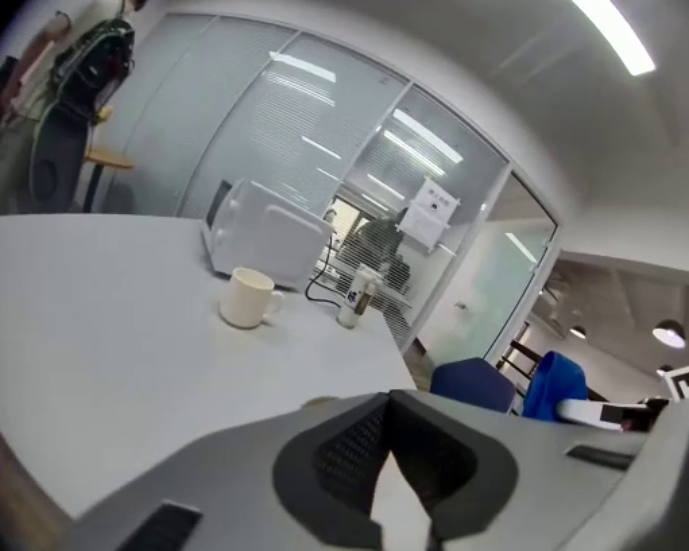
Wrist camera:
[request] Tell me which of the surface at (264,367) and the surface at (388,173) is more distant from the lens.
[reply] The surface at (388,173).
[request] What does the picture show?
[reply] A gripper's wide-angle view of a white table holding a pale mug, a white boxy appliance and a small bottle-like container, with glass partitions behind it.
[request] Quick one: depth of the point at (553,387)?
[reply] Approximately 0.13 m.
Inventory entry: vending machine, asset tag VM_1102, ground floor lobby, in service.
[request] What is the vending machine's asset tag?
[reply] The asset tag is VM_1102.
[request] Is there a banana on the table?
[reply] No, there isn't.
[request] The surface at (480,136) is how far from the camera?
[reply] Approximately 1.28 m.
